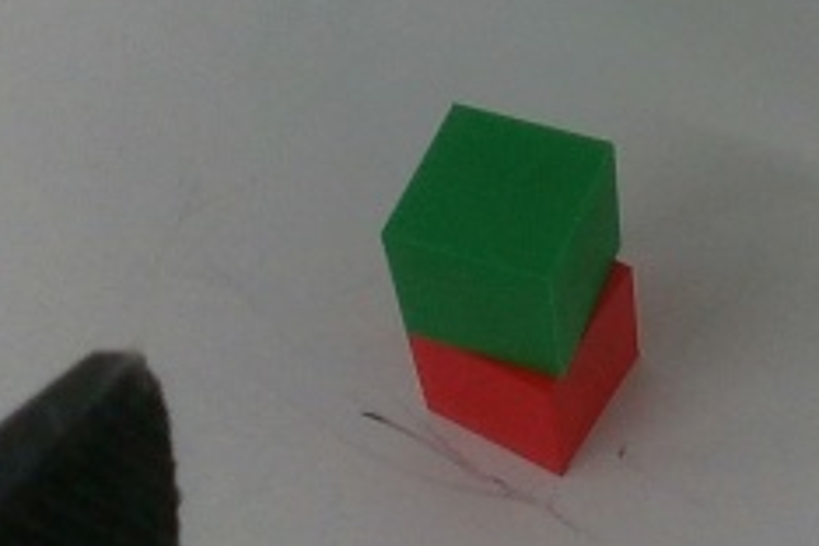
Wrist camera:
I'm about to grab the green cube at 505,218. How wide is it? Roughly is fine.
6 cm

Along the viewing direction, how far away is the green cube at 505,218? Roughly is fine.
42 cm

